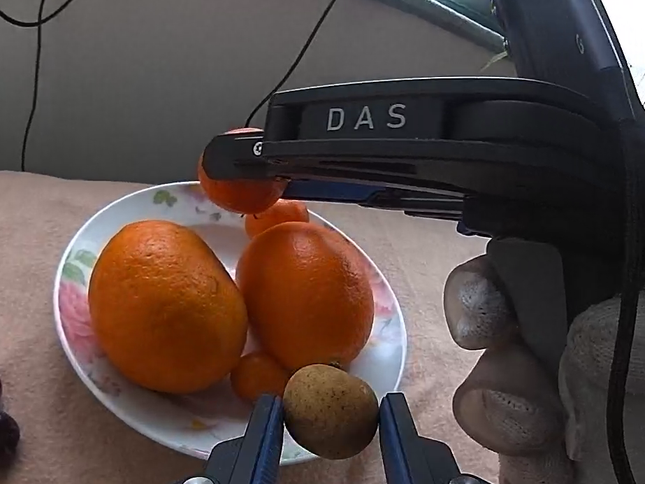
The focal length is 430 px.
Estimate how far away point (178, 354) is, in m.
0.14
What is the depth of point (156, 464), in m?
0.16
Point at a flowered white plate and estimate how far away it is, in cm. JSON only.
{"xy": [78, 278], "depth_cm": 17.7}
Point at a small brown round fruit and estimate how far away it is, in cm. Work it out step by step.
Position in the image: (331, 411)
Edges: (317, 455), (342, 370)
Apparent span = √((342 − 317)² + (455 − 370)²) = 89 px
Real span ≈ 2.6 cm
Distance from the camera = focal length × real span ÷ apparent span = 430 × 2.6 ÷ 89 = 12.6 cm
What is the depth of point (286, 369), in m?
0.19
